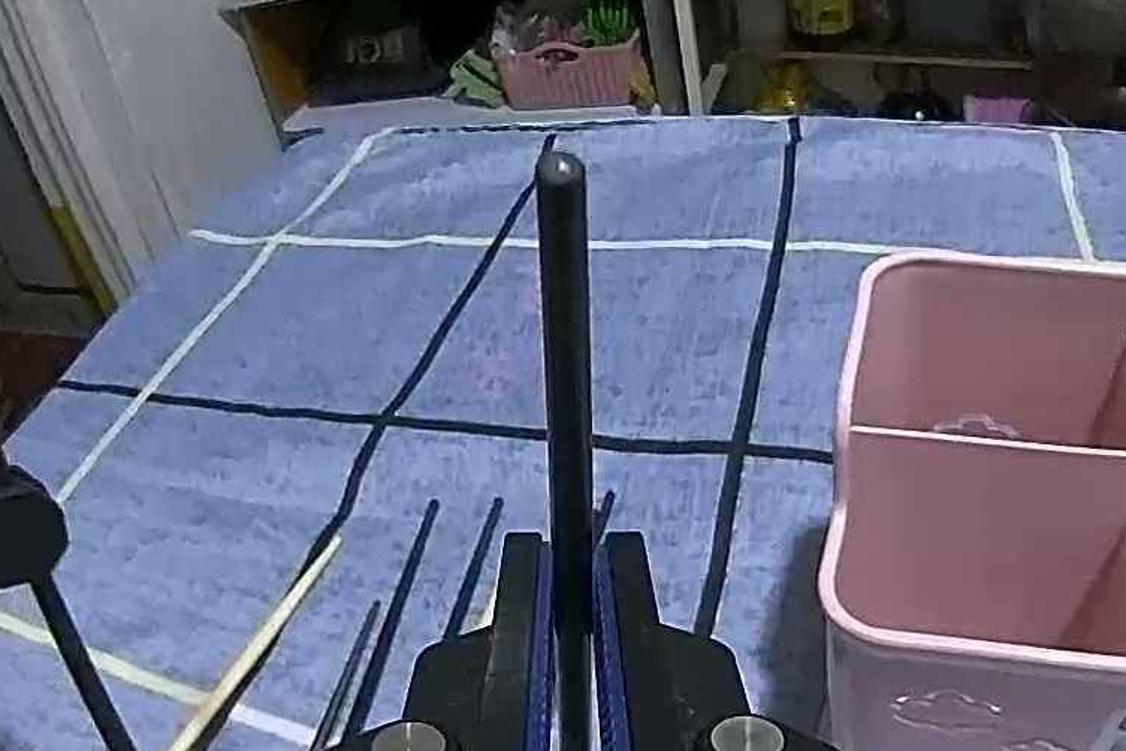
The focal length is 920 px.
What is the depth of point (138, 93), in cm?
126.9
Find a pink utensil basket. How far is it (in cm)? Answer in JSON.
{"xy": [1111, 569], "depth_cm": 18.9}
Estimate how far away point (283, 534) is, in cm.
37.9
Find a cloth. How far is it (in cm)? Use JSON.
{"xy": [331, 352], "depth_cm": 47.6}
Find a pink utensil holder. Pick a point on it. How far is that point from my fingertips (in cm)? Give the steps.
Where the fingertips would meet: pixel (567, 590), depth ≈ 12.9 cm
Pink utensil holder: pixel (555, 75), depth ≈ 132.1 cm
Forward = object depth - fingertip depth = 132.1 - 12.9 = 119.2 cm
Right of the fingertips ≈ -0.8 cm
Down from the fingertips ≈ -42.0 cm
Straight-line distance = √(forward² + right² + down²) = √(119.2² + (-0.8)² + (-42.0)²) = 126.4 cm
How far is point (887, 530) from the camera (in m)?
0.210
